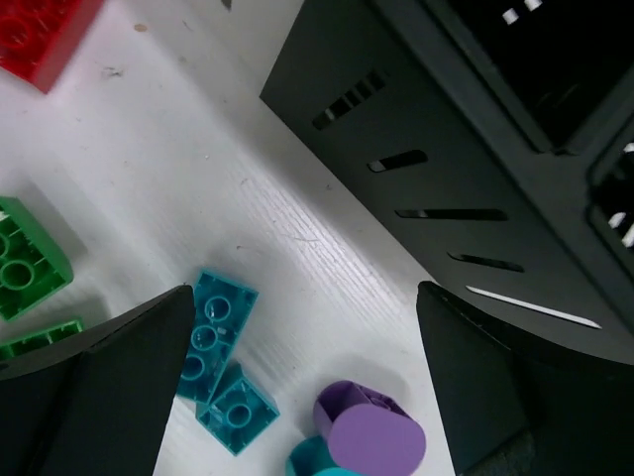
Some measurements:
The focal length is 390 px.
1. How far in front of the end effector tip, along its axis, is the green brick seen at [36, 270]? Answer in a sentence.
In the gripper's forward direction, the gap from the tips to the green brick seen at [36, 270] measures 2.0 centimeters.
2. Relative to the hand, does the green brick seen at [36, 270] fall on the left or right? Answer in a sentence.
Relative to the end effector, the green brick seen at [36, 270] falls on the left.
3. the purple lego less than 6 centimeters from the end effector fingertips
no
